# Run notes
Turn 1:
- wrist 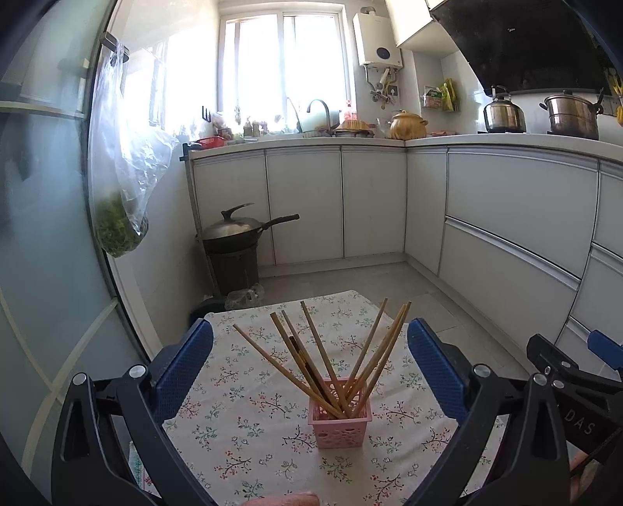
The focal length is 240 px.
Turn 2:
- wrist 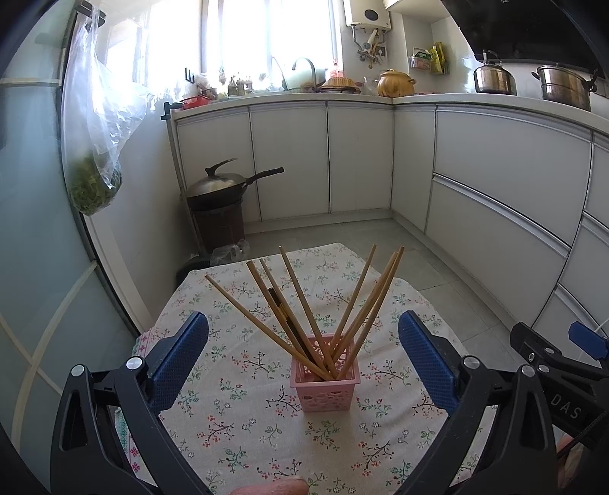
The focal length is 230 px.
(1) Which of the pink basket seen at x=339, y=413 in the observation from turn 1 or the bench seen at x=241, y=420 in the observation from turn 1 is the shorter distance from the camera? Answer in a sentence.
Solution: The nearer to the camera, of the pink basket seen at x=339, y=413 in the observation from turn 1 and the bench seen at x=241, y=420 in the observation from turn 1, is the pink basket.
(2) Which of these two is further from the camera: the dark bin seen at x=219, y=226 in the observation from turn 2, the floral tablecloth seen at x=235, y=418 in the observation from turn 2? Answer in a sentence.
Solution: Of the dark bin seen at x=219, y=226 in the observation from turn 2 and the floral tablecloth seen at x=235, y=418 in the observation from turn 2, the one farther from the camera is the dark bin.
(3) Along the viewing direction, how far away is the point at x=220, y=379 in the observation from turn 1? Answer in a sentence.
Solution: The point at x=220, y=379 in the observation from turn 1 is at a depth of 41.0 centimetres.
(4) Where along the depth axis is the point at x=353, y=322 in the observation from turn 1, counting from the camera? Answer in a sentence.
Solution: The estimated depth of the point at x=353, y=322 in the observation from turn 1 from the camera is 56.4 centimetres.
